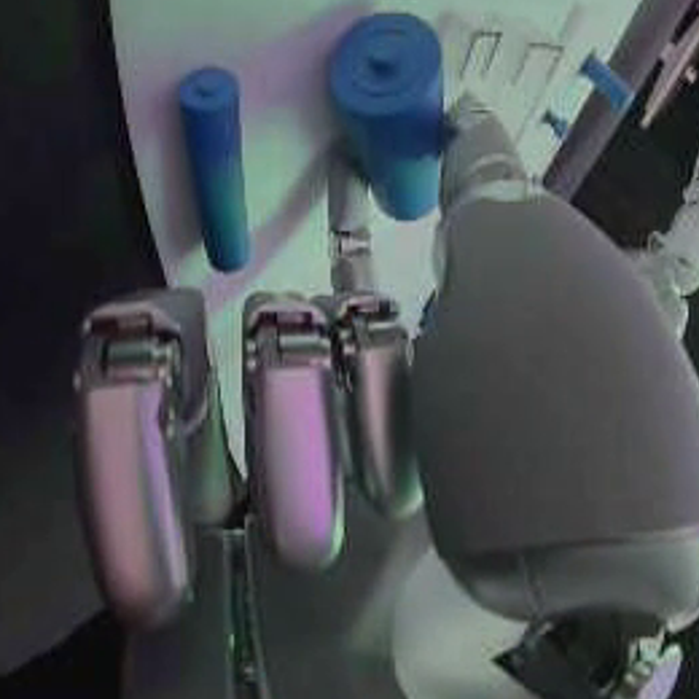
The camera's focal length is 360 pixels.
The camera is separated from the surface at (205, 262) by 12.4 cm.
Looking through the camera, the surface at (469, 9) is about 10.6 cm away.
The scene depth at the surface at (135, 254) is 10.5 cm.
Taking the surface at (202, 6) as the reference, the surface at (114, 262) is farther away by 3.7 cm.
The camera is separated from the surface at (192, 111) by 6.9 cm.
The actual distance between the surface at (114, 262) and the surface at (302, 108) is close to 7.0 cm.
The estimated depth of the surface at (302, 108) from the camera is 10.3 cm.
The direct distance between the surface at (202, 6) and the surface at (469, 9) works out to 9.9 cm.
